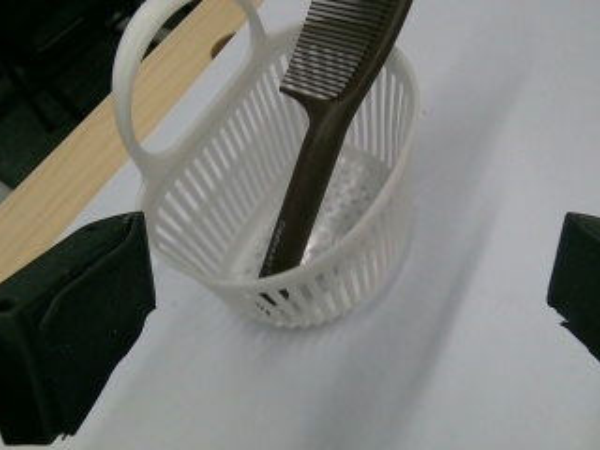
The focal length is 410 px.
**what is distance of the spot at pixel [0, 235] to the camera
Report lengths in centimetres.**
33

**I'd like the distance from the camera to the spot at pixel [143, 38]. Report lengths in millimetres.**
142

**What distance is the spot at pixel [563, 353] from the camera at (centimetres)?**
19

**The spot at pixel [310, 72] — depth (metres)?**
0.19

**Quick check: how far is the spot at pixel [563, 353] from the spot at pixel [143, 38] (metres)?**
0.23

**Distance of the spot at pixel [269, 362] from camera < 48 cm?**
Yes

